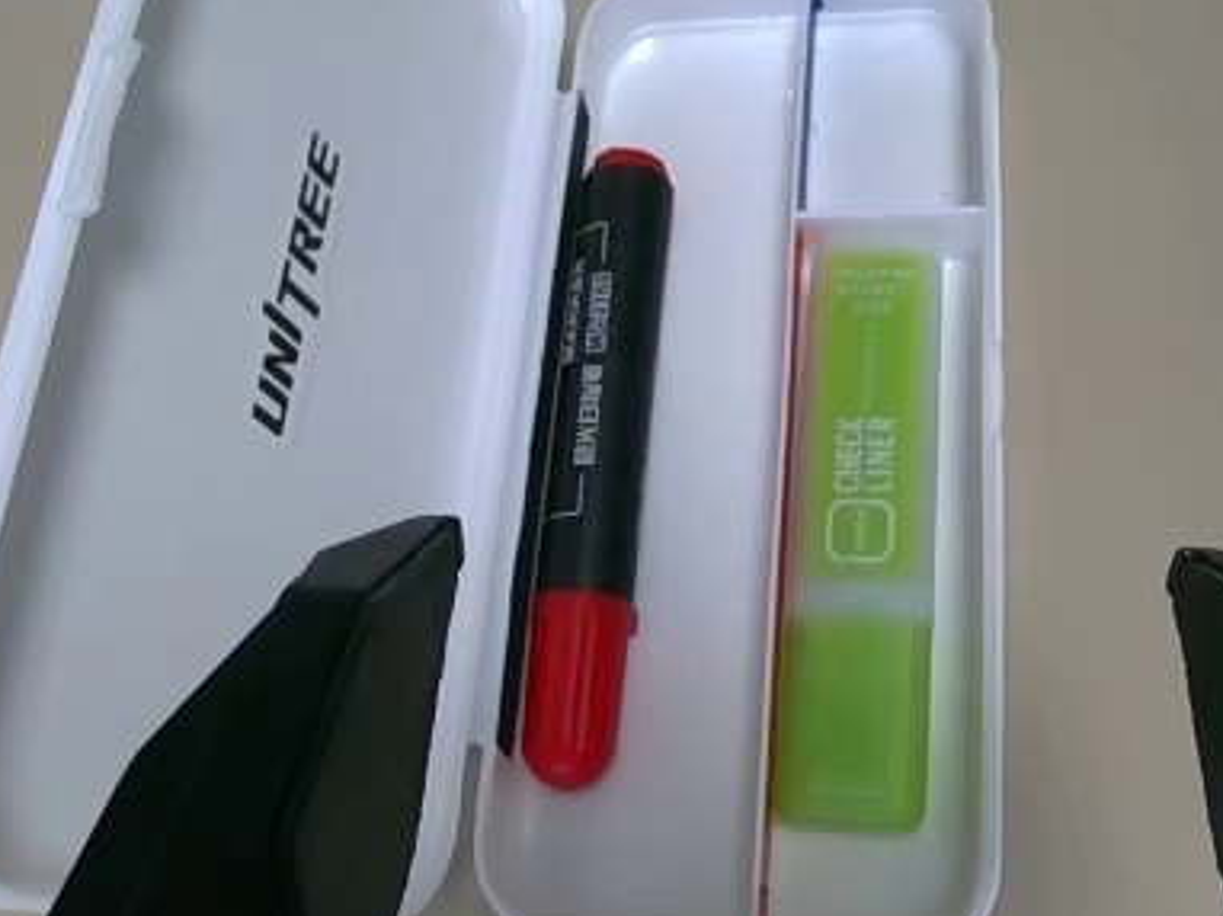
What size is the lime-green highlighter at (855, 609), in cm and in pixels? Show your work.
Actual size ~ 10.5 cm
Opposite edges: (848, 827), (869, 251)
Size in pixels = sqrt((869 - 848)**2 + (827 - 251)**2) = 576 px
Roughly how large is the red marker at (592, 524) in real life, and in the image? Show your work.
Actual size ~ 12.3 cm
Opposite edges: (565, 789), (632, 152)
Size in pixels = sqrt((632 - 565)**2 + (789 - 152)**2) = 641 px
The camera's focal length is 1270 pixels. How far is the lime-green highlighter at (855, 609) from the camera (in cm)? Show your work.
Depth = focal length * actual size / size in pixels = 1270 * 10.5 / 576 = 23.2 cm
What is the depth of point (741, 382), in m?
0.243
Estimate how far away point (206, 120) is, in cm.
19.2
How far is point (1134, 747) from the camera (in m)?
0.211
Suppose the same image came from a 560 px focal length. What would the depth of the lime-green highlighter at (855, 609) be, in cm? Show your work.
Depth = focal length * actual size / size in pixels = 560 * 10.5 / 576 = 10.2 cm
